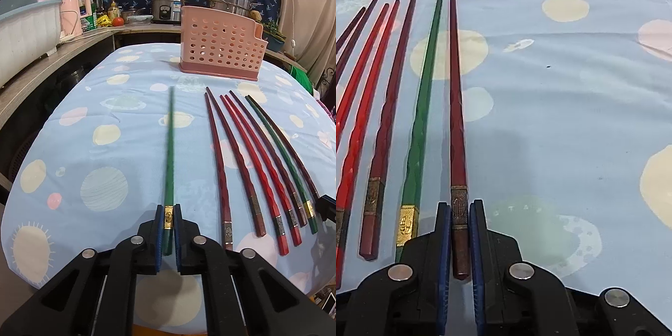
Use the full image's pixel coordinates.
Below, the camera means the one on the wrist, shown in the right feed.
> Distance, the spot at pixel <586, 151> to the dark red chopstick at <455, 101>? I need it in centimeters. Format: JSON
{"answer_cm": 7.6}
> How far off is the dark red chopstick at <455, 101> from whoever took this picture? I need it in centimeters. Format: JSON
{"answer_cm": 16.6}
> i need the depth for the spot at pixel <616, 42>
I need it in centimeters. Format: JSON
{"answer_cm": 17.7}
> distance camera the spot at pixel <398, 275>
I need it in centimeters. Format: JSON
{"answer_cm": 7.3}
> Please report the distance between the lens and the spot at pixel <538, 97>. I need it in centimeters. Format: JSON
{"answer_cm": 16.3}
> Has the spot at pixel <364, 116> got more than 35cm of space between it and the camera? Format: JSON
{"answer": false}
